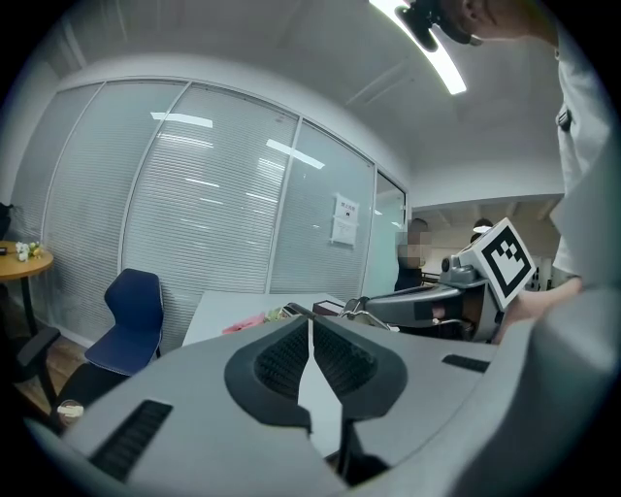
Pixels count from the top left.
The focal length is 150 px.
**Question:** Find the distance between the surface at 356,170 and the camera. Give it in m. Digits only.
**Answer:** 1.536

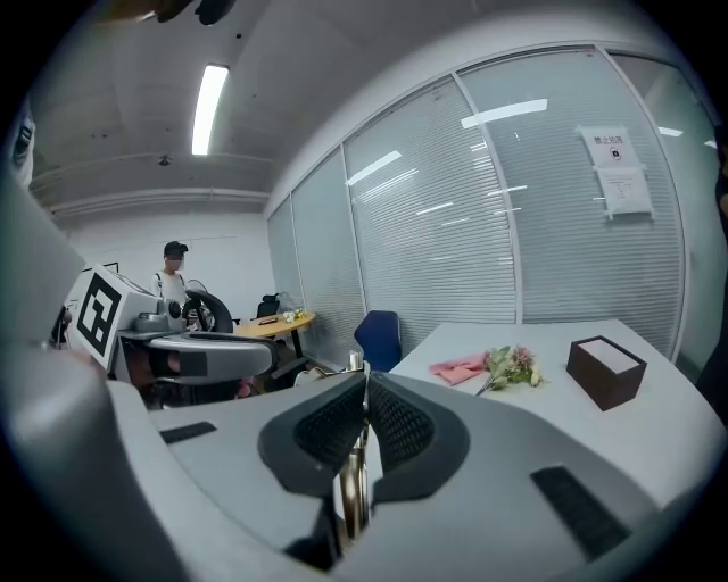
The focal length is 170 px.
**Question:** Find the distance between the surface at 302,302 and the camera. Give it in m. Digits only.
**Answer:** 2.264

